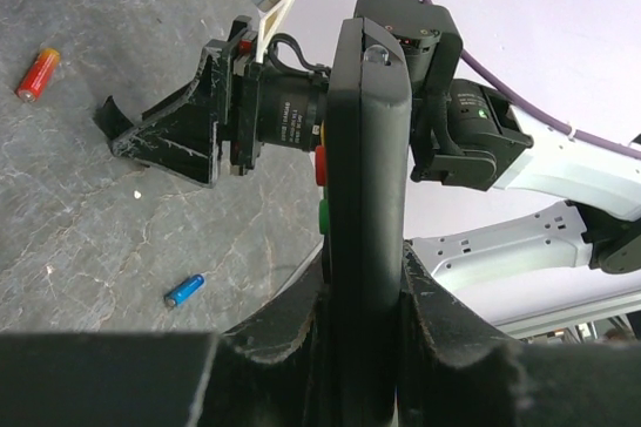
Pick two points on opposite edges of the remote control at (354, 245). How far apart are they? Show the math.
True size: about 1.4 cm
Edge pixels: (327, 245), (401, 247)
Size in pixels = sqrt((401 - 327)^2 + (247 - 245)^2) = 74 px
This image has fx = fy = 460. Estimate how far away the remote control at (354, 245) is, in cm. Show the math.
Depth = focal length * true size / size in pixels = 460 * 1.4 / 74 = 8.7 cm
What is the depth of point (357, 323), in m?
0.092
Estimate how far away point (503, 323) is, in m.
0.847
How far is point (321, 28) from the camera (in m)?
0.780
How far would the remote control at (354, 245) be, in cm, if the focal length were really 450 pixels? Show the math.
Depth = focal length * true size / size in pixels = 450 * 1.4 / 74 = 8.5 cm
